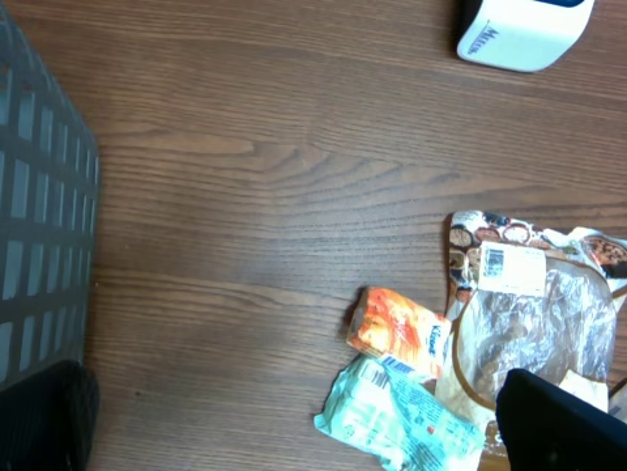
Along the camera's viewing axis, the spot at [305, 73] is 37.6cm out.
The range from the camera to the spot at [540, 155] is 40.0cm.
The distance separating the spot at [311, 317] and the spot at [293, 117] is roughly 17.4cm.
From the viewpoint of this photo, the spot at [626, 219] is 40.7cm away.
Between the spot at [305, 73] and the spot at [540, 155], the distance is 22.9cm.
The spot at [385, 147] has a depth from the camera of 38.1cm.
